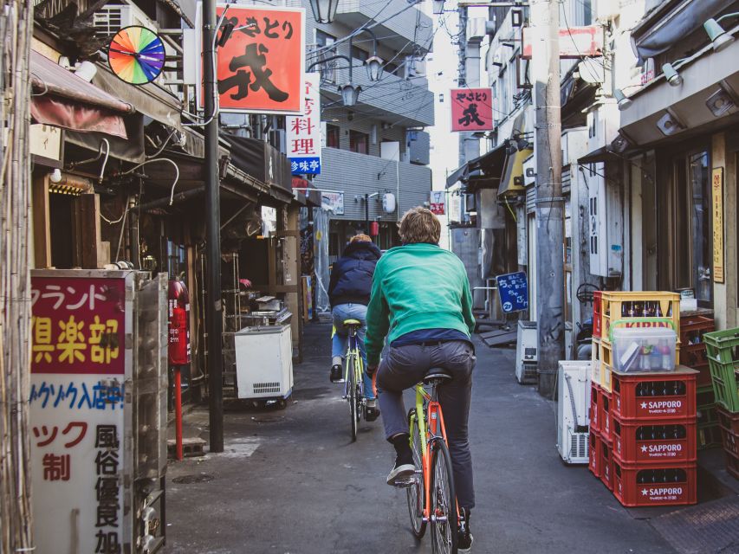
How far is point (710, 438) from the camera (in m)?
7.105
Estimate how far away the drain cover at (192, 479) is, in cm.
699.6
